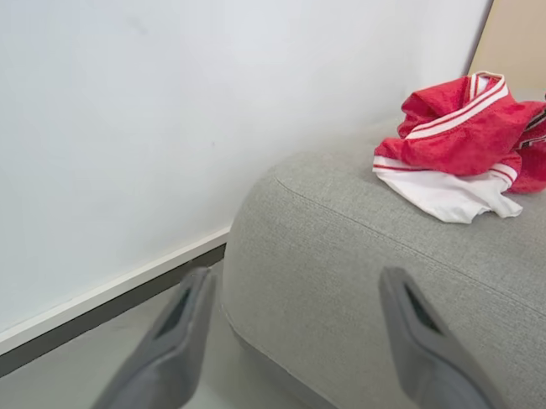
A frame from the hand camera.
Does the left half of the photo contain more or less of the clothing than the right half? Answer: less
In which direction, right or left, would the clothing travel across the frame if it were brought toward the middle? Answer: left
